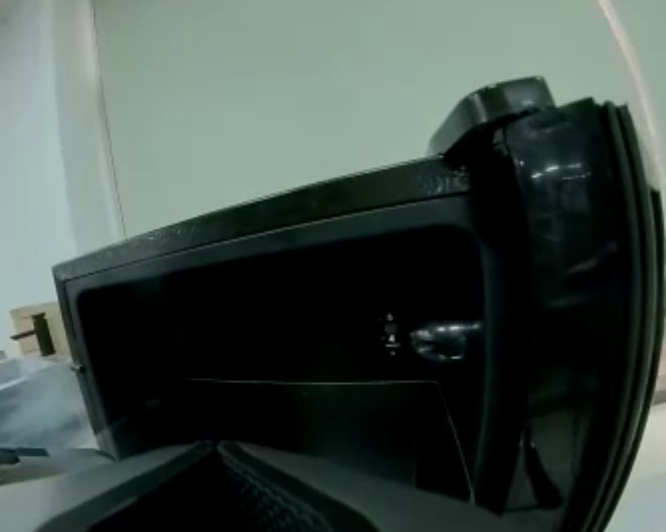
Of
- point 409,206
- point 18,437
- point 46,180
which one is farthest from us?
point 46,180

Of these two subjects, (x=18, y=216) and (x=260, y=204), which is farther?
(x=18, y=216)

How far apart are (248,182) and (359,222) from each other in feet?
2.43

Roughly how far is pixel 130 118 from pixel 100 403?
105.3cm

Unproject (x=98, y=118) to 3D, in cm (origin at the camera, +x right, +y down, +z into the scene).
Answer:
(-83.8, -61.0, 87.1)

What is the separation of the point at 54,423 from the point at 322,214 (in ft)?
3.23

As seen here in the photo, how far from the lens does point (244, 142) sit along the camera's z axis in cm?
80.3

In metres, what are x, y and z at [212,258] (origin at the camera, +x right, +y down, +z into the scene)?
(-0.070, -0.006, 0.168)

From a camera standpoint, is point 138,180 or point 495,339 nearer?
point 495,339

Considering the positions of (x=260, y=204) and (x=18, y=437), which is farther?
(x=18, y=437)

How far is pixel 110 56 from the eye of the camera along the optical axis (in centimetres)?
84.1

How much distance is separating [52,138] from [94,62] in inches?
16.51

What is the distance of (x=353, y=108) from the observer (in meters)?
0.75

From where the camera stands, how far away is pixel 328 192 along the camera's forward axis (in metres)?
0.15

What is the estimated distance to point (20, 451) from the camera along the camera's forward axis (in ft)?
0.32

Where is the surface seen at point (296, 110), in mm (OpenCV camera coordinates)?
(-77, -411, 768)

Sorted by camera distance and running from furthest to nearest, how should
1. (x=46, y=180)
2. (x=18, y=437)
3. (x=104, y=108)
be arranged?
(x=104, y=108) → (x=46, y=180) → (x=18, y=437)

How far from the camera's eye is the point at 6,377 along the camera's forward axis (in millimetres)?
602

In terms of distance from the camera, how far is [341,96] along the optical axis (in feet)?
2.45

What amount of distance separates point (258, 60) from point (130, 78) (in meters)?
0.51

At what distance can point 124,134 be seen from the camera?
0.87m

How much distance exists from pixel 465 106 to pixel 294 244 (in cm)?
9.8

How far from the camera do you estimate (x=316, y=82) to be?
0.75 meters
